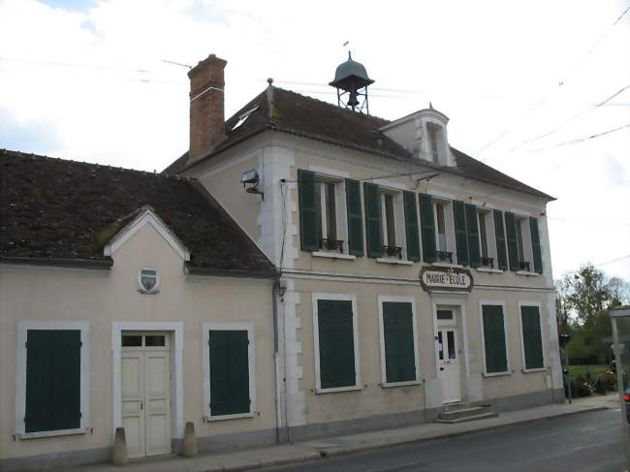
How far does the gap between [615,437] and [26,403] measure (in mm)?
11786

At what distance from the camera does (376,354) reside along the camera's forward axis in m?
16.7

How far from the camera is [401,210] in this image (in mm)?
18391

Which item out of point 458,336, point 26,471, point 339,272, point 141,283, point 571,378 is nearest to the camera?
point 26,471

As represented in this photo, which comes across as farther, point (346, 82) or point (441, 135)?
point (346, 82)

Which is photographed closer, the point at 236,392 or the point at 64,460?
the point at 64,460

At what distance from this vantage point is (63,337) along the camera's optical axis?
1180 cm

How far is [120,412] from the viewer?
12.3 m

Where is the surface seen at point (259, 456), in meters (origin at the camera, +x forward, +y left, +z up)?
(12.59, 1.07, -4.21)

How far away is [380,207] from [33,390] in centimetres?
988

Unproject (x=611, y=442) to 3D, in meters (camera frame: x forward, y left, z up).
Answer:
(13.36, -6.01, -4.19)

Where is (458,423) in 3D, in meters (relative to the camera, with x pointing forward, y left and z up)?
(17.33, -3.79, -4.93)

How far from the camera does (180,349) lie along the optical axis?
1335 centimetres

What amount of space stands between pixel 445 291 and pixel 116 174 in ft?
31.5

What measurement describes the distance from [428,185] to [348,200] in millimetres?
3579

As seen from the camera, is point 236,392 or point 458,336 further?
point 458,336

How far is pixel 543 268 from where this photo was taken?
914 inches

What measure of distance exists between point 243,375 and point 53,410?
13.3 feet

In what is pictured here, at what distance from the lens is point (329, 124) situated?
1841 centimetres

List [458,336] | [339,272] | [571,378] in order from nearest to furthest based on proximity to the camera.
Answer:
[339,272] < [458,336] < [571,378]

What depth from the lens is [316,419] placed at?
49.5 ft

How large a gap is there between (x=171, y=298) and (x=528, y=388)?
43.1ft

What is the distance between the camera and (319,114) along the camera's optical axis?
1892cm
